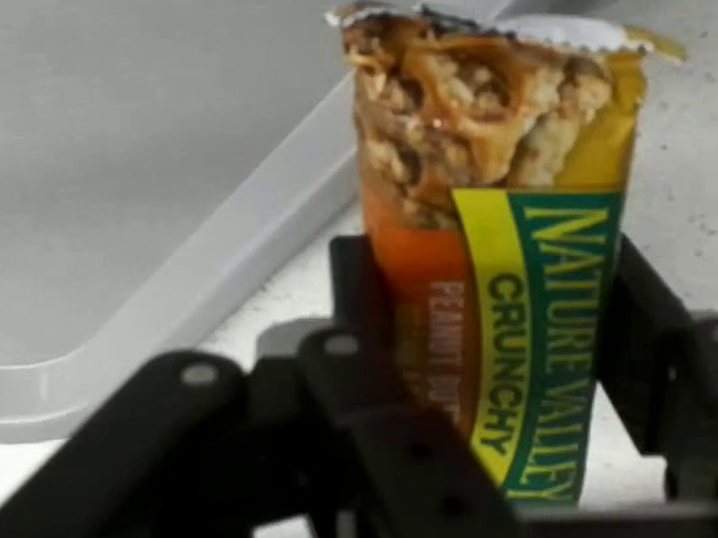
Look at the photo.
> Which object lies further away from the lens, pixel 150,246 or pixel 288,46?
pixel 150,246
> Say the depth of pixel 527,110. Use mm. Just the number.
133
> Distance of pixel 326,55 from camera < 200 mm? (Y/N)
N
> Determine the additional camera distance of pixel 219,194 over pixel 579,445. Use mm. Just the number.
107
> How far into the scene is pixel 555,0, counting from the camera? Use mm. Just the number.
225
